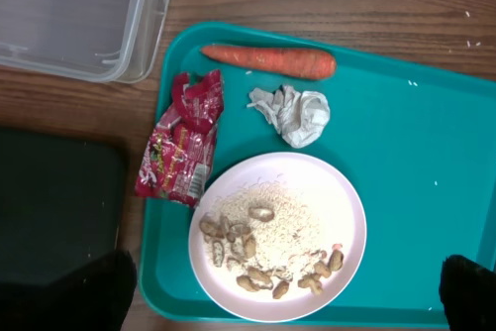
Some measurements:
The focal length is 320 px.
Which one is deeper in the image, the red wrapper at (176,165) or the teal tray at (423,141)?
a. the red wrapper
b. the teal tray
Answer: b
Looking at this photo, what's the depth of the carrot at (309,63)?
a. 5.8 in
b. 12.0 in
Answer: b
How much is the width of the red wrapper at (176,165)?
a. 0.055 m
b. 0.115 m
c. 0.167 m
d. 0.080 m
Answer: a
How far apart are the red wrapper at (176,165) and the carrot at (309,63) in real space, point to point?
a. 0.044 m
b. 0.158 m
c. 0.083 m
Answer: b
